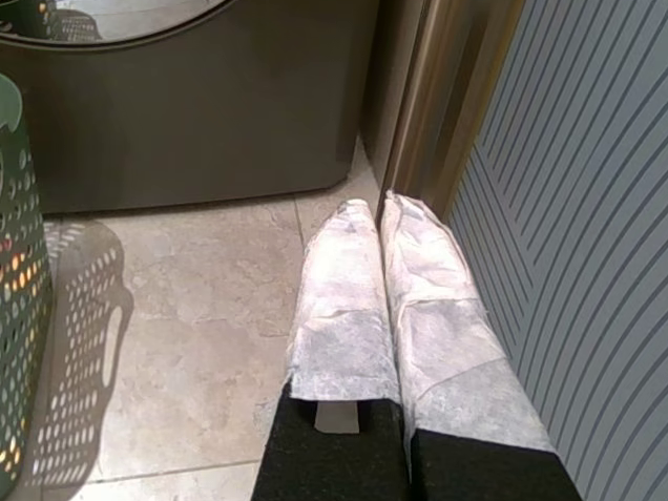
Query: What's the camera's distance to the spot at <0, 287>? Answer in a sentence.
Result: The spot at <0, 287> sits about 24.0 inches away.
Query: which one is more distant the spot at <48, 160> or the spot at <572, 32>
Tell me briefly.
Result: Probably the spot at <48, 160>.
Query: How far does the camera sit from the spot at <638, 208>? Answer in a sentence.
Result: It's roughly 12.1 inches from the lens.
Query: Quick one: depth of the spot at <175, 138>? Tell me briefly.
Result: Roughly 33.7 inches.
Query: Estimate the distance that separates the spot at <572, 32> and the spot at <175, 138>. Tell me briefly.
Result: approx 23.8 inches
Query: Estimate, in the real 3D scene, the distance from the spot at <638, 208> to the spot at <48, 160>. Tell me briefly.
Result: Looks like 29.2 inches.
